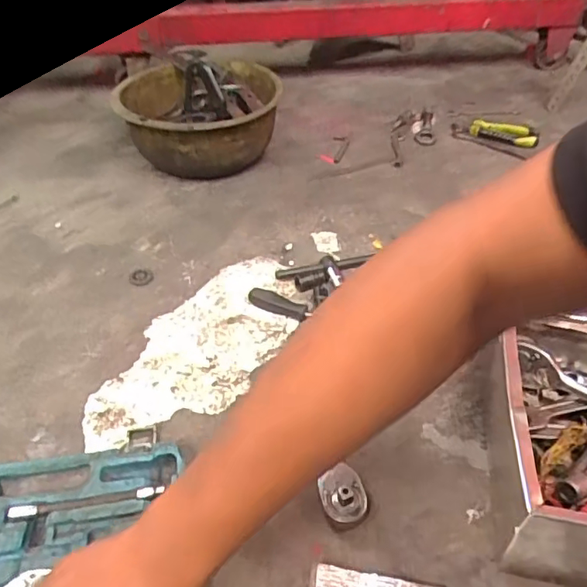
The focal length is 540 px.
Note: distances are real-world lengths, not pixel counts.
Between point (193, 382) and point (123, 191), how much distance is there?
0.459 m

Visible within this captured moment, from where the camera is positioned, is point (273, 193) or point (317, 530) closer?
point (317, 530)

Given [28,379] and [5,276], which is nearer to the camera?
[28,379]

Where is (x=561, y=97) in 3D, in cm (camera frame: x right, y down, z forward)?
(60.4, -44.2, 121.6)

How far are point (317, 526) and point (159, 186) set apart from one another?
67.2 centimetres

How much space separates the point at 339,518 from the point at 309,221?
20.00 inches

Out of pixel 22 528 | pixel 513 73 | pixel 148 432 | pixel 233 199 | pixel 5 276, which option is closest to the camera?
pixel 22 528

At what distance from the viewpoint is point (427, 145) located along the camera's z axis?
1.090m

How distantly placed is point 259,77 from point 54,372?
667 millimetres

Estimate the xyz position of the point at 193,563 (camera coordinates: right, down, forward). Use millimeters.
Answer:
(-58, 157, 313)

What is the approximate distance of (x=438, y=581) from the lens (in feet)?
1.612

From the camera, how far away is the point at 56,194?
3.045 ft

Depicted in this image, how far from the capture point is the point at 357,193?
3.134 feet

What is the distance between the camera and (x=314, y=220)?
0.900m

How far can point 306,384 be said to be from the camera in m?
0.292

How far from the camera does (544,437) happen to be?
550 millimetres

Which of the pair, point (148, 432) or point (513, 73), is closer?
point (148, 432)

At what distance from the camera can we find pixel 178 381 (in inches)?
25.83

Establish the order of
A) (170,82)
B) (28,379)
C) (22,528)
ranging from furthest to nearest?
(170,82)
(28,379)
(22,528)

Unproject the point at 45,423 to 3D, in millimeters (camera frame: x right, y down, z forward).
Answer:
(-284, 149, 618)

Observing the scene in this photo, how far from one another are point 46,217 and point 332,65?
89.1cm

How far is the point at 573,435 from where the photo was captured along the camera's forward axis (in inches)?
21.19

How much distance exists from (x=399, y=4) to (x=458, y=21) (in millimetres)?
147
